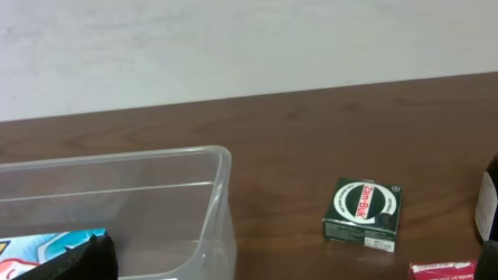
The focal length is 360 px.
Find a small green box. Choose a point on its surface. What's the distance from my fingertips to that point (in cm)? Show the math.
Where the fingertips would meet: pixel (294, 268), depth: about 9.5 cm
Small green box: pixel (362, 215), depth: about 31.5 cm
Ahead = object depth - fingertip depth = 31.5 - 9.5 = 22.0 cm
Right of the fingertips: about 5.8 cm
Down from the fingertips: about 3.5 cm
Distance = sqrt(ahead^2 + right^2 + down^2) = sqrt(22.0^2 + 5.8^2 + 3.5^2) = 23.0 cm
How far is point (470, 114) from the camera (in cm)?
49.0
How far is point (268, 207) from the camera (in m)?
0.369
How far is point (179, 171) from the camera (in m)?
0.296
